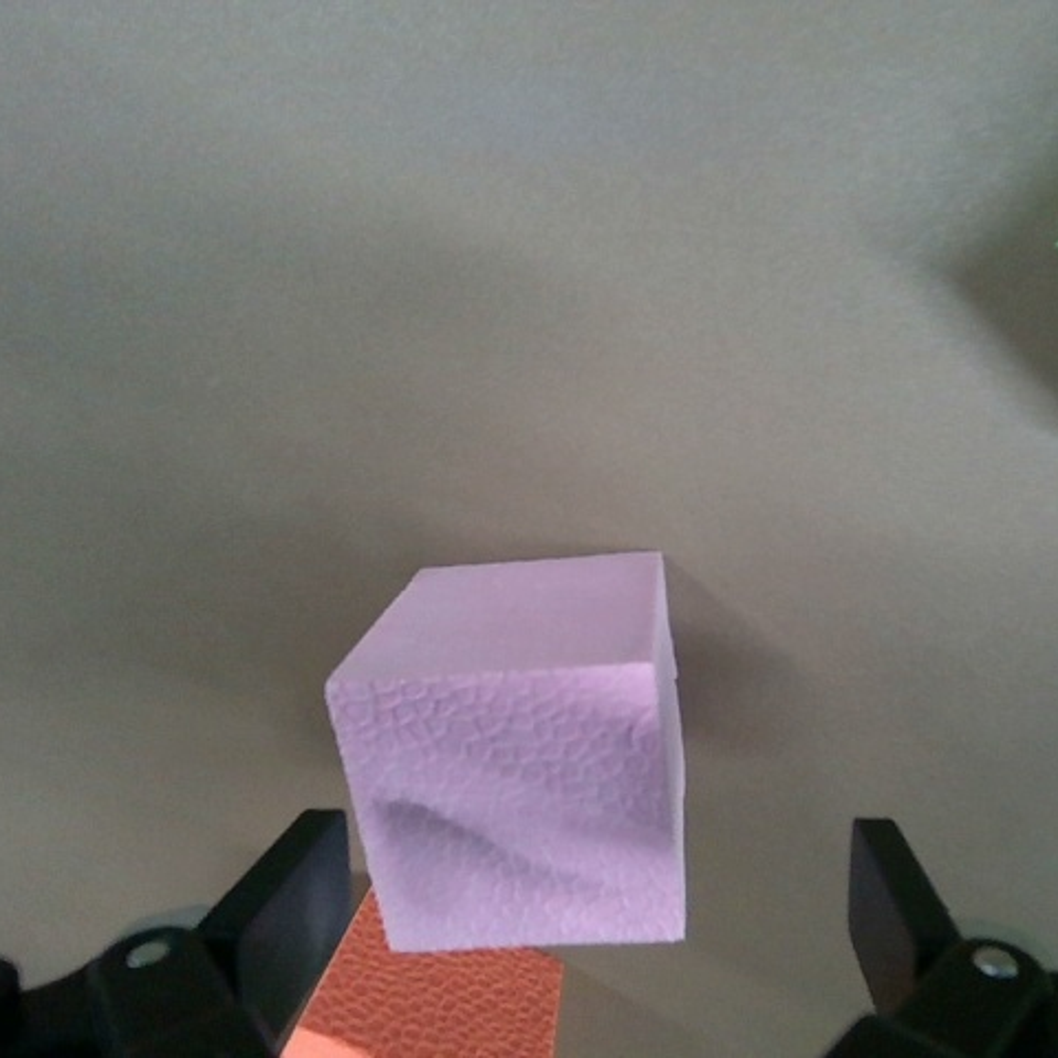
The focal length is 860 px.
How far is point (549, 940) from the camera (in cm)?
16.3
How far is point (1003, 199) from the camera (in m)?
0.177
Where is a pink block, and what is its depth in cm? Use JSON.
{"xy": [503, 710], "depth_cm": 14.8}
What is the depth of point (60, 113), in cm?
17.9
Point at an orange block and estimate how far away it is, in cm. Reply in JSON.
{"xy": [380, 1003], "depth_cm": 19.5}
